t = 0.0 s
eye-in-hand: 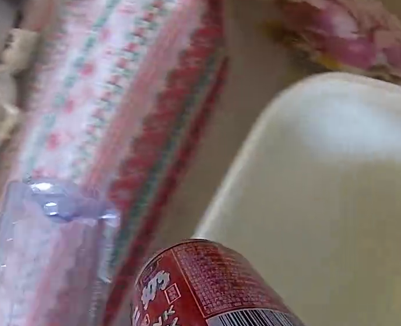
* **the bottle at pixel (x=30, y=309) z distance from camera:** 25.9 centimetres
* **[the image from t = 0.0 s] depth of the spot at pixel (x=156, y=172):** 26.2 centimetres
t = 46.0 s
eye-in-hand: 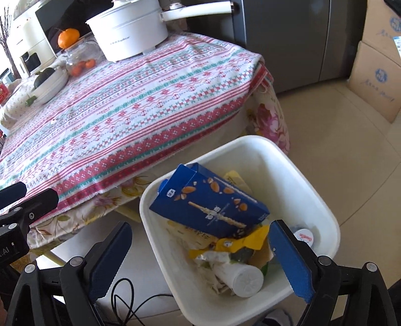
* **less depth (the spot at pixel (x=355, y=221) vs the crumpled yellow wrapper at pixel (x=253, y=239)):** The crumpled yellow wrapper at pixel (x=253, y=239)
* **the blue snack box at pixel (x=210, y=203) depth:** 27.0 centimetres
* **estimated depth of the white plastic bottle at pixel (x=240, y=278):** 23.4 centimetres
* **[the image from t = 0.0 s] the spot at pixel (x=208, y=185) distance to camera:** 29.7 centimetres
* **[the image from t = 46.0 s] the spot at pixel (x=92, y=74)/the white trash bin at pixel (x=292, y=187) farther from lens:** The spot at pixel (x=92, y=74)
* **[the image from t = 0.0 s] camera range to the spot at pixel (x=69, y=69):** 33.9 centimetres
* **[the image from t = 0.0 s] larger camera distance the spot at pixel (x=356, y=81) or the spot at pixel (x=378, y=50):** The spot at pixel (x=378, y=50)
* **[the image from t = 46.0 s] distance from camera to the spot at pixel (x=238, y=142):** 28.6 centimetres
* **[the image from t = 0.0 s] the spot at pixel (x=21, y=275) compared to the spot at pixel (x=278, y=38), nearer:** The spot at pixel (x=21, y=275)
